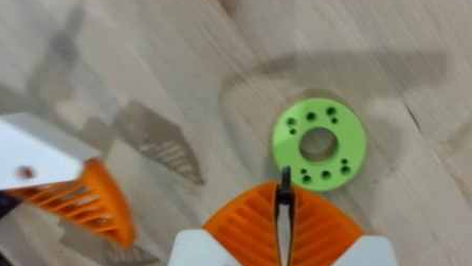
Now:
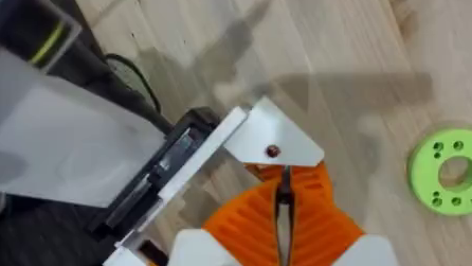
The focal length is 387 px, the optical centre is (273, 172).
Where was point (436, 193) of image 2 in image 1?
[303, 170]
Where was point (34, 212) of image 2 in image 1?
hidden
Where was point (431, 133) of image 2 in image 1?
[286, 108]
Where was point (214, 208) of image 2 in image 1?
[92, 230]
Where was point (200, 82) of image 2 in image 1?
[41, 104]
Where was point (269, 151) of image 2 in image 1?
[20, 173]
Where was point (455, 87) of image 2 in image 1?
[297, 55]
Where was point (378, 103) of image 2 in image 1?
[223, 88]
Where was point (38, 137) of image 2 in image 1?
out of view
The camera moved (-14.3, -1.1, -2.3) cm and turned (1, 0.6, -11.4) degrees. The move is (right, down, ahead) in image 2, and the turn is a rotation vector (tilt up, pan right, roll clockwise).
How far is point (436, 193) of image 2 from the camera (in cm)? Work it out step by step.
Match in image 1: (303, 170)
Lens distortion: small
With the camera's turn undone = (303, 170) rotated by (-1, -0.6, 11.4) degrees = (298, 182)
Parallax in x = 298 - 436 = -138 px
Pixels from centre = 298 - 273 = 25 px
Depth = (focal length * move right - pixels from centre * move ahead) / parallax = (387 * (-14.3) - 25 * (-2.3)) / (-138) = (-5534.1 - (-57.5)) / (-138) = -5476.6 / (-138) = 39.7 cm
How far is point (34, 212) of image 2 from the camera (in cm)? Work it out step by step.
Match in image 1: hidden, so can't triangulate
Estimated depth ~ 147.7 cm
